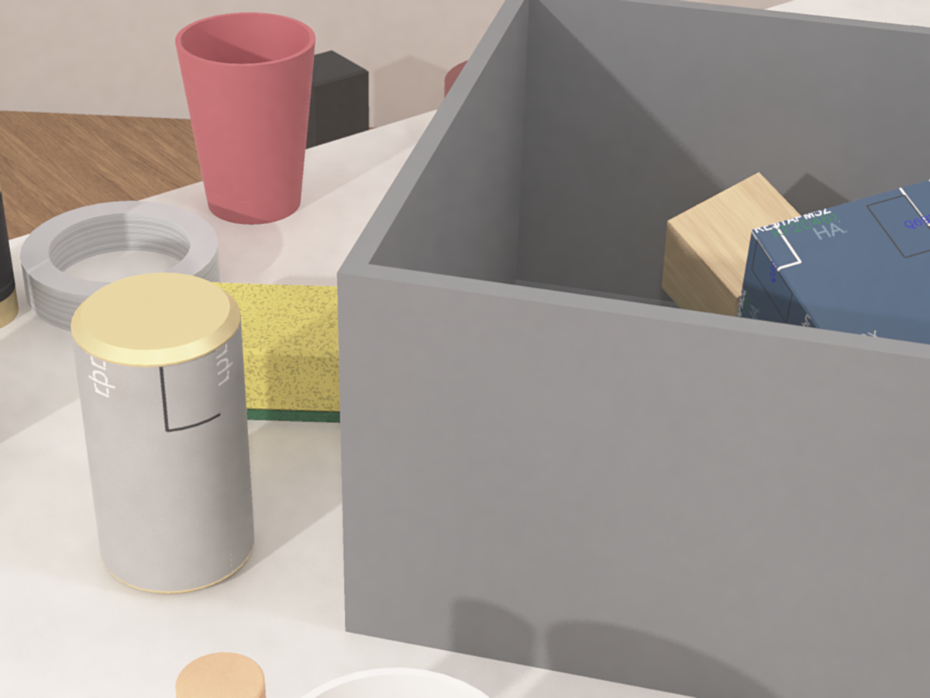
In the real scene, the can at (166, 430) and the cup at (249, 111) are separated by 32cm, point to point.
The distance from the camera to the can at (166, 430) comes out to 63cm.
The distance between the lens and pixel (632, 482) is 59cm.
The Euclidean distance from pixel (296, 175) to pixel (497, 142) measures 20cm.
